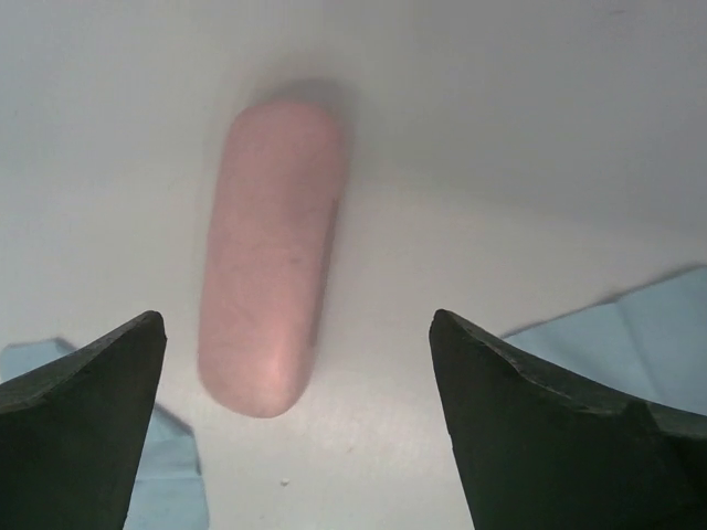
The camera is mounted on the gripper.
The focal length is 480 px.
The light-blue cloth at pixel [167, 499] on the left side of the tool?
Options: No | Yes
Yes

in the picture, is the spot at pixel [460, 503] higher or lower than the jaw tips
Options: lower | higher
lower

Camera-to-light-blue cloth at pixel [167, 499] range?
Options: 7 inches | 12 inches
12 inches

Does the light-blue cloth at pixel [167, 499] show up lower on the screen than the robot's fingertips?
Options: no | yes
yes

